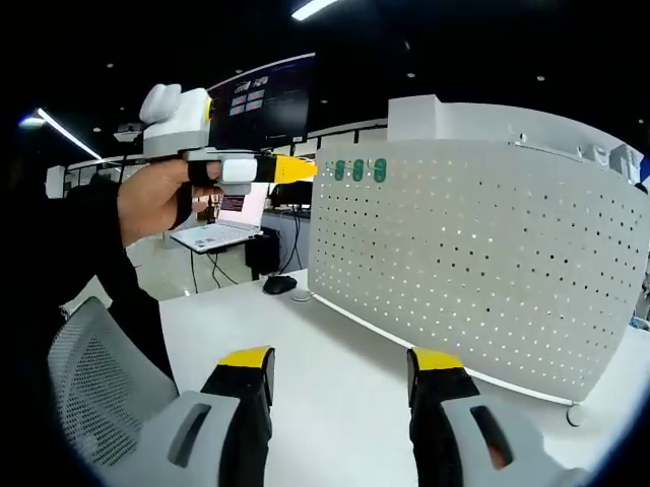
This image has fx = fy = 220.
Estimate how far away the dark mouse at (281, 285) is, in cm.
60.0
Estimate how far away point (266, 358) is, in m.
0.09
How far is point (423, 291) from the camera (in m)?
0.34
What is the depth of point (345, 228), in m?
0.44
